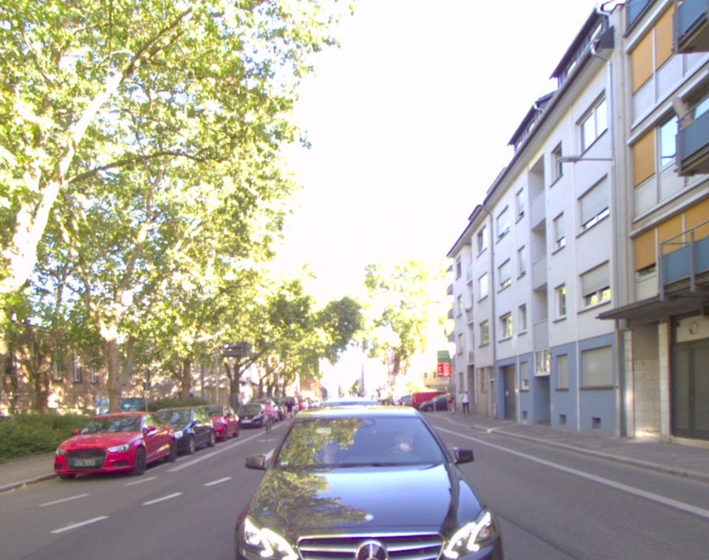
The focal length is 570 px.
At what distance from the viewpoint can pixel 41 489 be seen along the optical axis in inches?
438

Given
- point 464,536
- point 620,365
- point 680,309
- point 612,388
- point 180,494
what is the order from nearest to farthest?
1. point 464,536
2. point 180,494
3. point 680,309
4. point 620,365
5. point 612,388

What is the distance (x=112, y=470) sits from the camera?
36.4ft

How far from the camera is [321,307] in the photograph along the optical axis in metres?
50.0

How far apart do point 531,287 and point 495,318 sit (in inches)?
243

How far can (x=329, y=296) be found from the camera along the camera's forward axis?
53.1 metres

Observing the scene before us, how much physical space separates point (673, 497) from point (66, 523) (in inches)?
373

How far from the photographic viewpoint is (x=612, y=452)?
14.5 meters

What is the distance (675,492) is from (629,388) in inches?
329

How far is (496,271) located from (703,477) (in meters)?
23.3

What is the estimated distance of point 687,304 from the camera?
13.9 m

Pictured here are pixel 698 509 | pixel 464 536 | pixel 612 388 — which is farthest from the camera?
pixel 612 388

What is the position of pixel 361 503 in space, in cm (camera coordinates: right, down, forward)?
(5, 162, 388)

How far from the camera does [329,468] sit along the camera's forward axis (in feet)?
17.6

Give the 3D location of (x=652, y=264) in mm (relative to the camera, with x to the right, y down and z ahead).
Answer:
(8346, -292, 16650)

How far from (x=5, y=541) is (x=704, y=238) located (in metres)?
15.6

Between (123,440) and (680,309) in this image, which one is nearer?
(123,440)

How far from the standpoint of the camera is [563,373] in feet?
74.4

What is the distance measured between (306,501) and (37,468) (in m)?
12.8

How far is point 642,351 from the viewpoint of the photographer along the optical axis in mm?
17008

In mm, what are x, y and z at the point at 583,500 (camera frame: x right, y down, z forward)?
(3636, 3475, 8550)

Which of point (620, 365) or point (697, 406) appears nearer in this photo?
point (697, 406)

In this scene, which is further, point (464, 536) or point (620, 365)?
point (620, 365)
